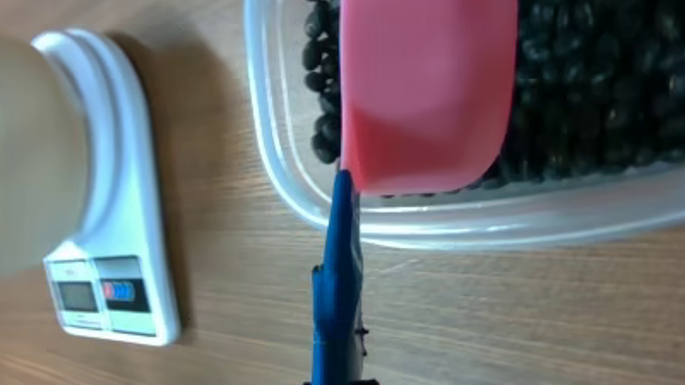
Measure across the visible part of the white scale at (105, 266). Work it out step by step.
True span ≈ 21.2 cm
Edge pixels: (73, 30), (118, 340)
Apparent span = √((118 − 73)² + (340 − 30)²) = 313 px
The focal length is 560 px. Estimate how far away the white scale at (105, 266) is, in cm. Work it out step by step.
Depth = focal length × true span ÷ apparent span = 560 × 21.2 ÷ 313 = 37.9 cm
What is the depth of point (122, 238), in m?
0.362
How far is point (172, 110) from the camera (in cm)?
35.4
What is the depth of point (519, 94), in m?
0.180
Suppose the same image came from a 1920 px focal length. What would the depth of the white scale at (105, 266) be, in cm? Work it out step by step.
Depth = focal length × true span ÷ apparent span = 1920 × 21.2 ÷ 313 = 130.0 cm
